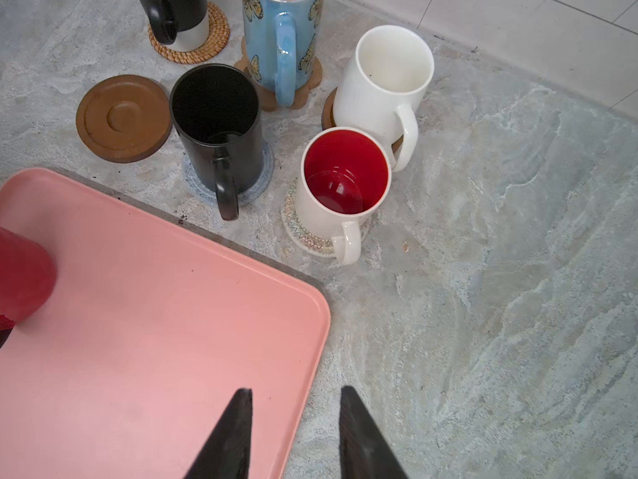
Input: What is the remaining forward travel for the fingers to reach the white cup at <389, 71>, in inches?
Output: About 12.8 inches.
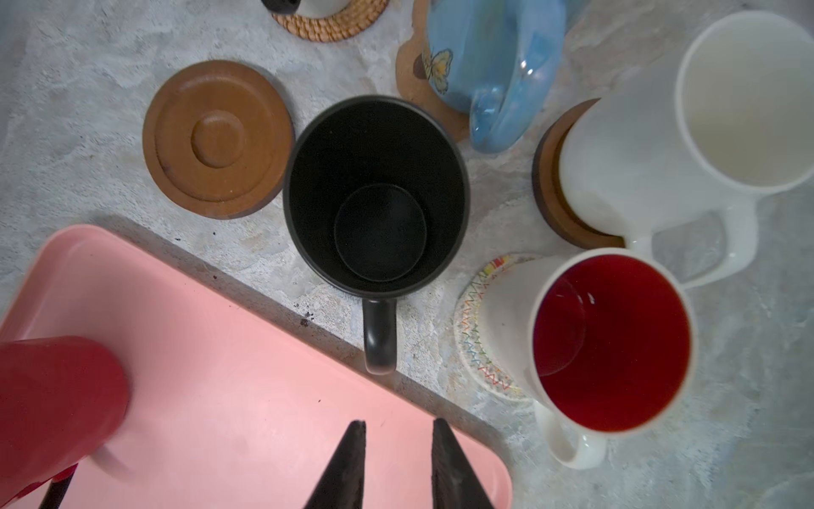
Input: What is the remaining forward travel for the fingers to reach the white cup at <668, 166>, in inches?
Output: About 3.5 inches.
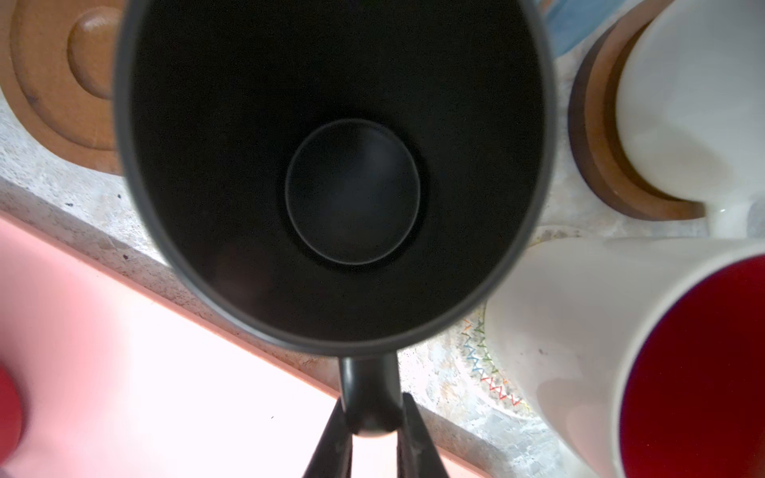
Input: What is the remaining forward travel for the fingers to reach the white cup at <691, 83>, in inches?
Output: About 2.3 inches.
